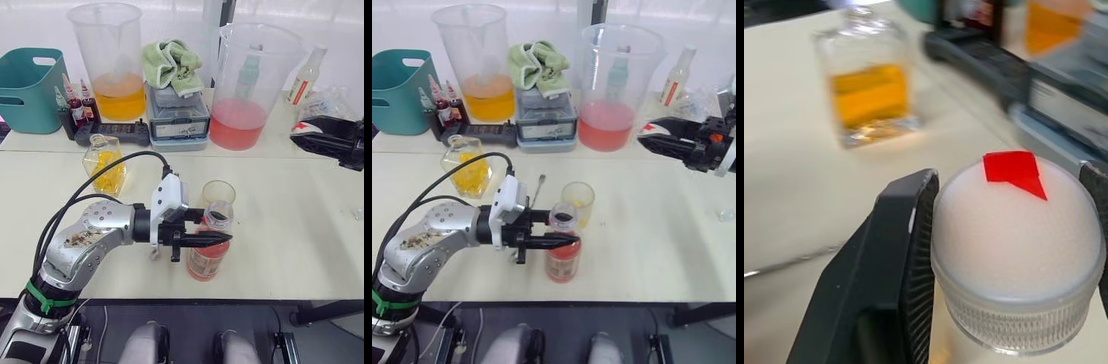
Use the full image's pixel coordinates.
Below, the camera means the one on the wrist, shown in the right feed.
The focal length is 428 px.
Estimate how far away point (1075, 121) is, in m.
0.423
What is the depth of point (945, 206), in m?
0.090
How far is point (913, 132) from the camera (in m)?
0.493
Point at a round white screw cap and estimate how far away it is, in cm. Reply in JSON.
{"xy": [1018, 256], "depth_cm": 7.9}
